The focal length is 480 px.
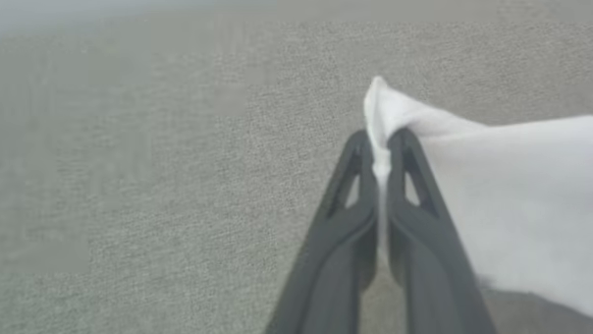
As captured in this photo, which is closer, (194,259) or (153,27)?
(194,259)

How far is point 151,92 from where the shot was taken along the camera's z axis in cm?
35.0

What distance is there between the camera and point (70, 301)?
0.273m

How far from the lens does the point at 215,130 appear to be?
31.9 cm

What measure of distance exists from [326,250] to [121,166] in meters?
0.264

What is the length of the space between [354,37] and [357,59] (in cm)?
2.5

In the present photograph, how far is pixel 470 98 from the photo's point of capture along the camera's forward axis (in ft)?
0.991

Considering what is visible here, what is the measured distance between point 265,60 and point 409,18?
0.384 ft

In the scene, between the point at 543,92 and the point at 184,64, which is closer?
the point at 543,92

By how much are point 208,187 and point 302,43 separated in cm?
13.3

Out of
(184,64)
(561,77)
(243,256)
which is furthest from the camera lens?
(184,64)

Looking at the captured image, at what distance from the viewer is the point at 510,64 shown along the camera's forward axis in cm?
31.6

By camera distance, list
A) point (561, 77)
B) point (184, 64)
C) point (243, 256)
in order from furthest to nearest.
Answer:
point (184, 64) → point (561, 77) → point (243, 256)

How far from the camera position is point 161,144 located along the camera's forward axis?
32.0 centimetres

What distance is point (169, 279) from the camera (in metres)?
0.270

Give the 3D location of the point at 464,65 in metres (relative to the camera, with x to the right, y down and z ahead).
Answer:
(0.118, -0.071, 0.321)

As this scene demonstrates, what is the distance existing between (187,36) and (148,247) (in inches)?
7.00

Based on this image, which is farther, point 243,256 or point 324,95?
point 324,95

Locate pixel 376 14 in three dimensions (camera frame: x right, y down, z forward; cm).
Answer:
(6.2, -12.2, 37.1)

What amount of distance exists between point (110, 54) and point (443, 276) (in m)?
0.369

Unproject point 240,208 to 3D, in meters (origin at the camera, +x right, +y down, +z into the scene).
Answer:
(-0.030, 0.023, 0.284)

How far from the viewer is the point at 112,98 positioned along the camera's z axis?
0.352 metres

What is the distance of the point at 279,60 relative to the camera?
352 millimetres
